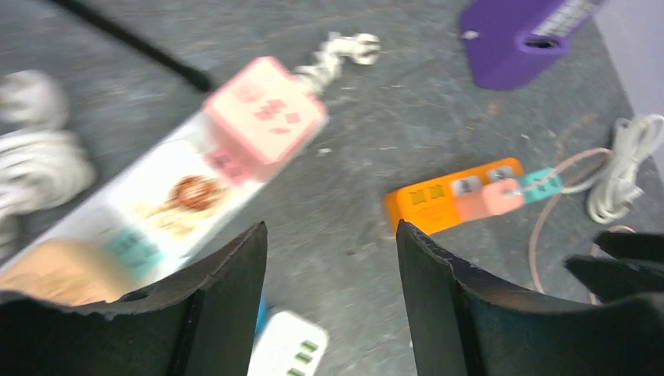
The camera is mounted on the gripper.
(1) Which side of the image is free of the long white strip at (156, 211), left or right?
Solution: Right.
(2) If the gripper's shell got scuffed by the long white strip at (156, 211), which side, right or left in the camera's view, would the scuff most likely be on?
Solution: Left.
